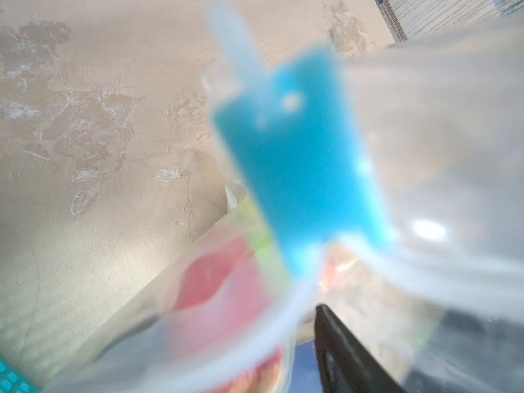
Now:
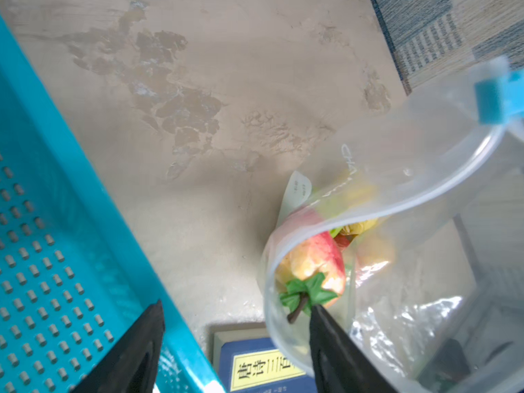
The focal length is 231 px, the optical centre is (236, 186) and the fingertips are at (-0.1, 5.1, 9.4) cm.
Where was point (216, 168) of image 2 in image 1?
[138, 183]
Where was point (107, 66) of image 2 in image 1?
out of view
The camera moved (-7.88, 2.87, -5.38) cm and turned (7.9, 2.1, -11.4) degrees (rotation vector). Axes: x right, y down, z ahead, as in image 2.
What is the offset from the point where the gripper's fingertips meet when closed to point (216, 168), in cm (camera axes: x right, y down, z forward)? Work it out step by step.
Same point in image 1: (138, 183)
Lens distortion: small
Without the rotation = (138, 183) rotated by (-7.9, -2.1, 11.4) degrees = (127, 194)
Disparity in x = 127 − 216 = -89 px
Pixels from centre = 127 − 236 = -109 px
Depth = (focal length × move right − pixels from centre × move ahead) / disparity = (231 × (-7.88) − (-109) × (-5.38)) / (-89) = (-1820.28 − 586.42) / (-89) = -2406.7 / (-89) = 27.0 cm
Right of the camera = (x − centre x) × depth / focal length = (216 − 236) × 27.0 / 231 = -2.3 cm
Down from the camera = (y − centre y) × depth / focal length = (168 − 186) × 27.0 / 231 = -2.1 cm
From the fingertips = (right, down, depth) − fingertips = (-2.3, -2.1, 27.0) − (-0.1, 5.1, 9.4) = (-2.2, -7.2, 17.6) cm
If I closed now, would that point be between the fingertips? no
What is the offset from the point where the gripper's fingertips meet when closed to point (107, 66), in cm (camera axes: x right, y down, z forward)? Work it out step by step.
Same point in image 1: out of view, so can't triangulate
Depth ≈ 24.0 cm
Right of the camera ≈ -13.4 cm
Down from the camera ≈ -11.6 cm
From the fingertips = (right, down, depth) − fingertips = (-13.4, -11.6, 24.0) − (-0.1, 5.1, 9.4) = (-13.3, -16.7, 14.6) cm
If I closed now, would that point be between the fingertips? no
